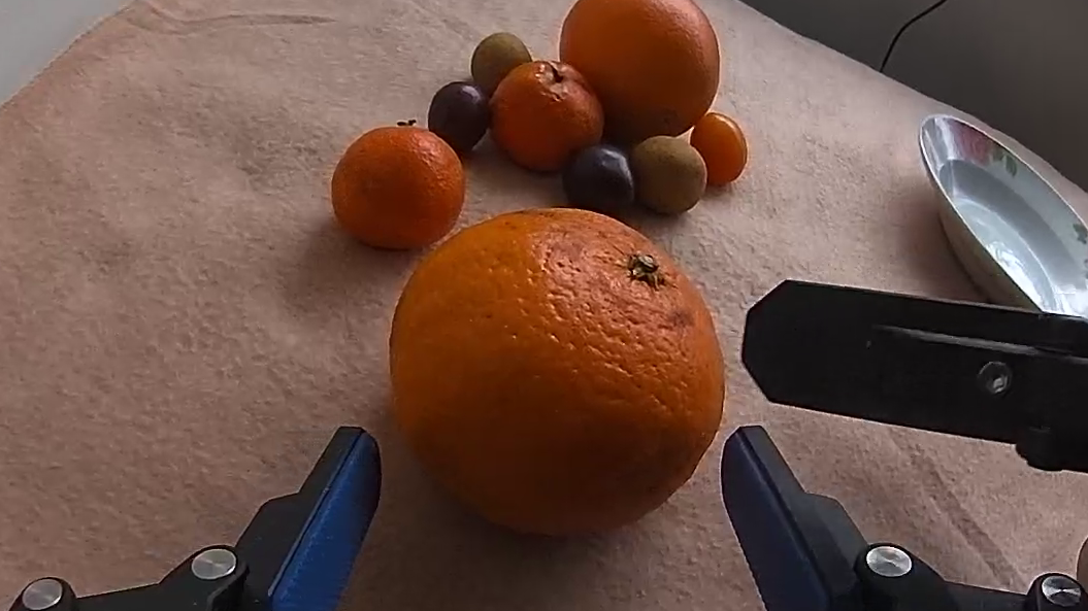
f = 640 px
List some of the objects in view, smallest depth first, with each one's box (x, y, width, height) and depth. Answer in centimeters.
large orange fruit: [390, 209, 334, 326], 10.5 cm
large orange fruit: [330, 124, 135, 126], 16.1 cm
dark purple grape: [562, 144, 73, 71], 20.3 cm
large orange fruit: [490, 61, 114, 111], 20.6 cm
dark purple grape: [428, 81, 62, 74], 20.6 cm

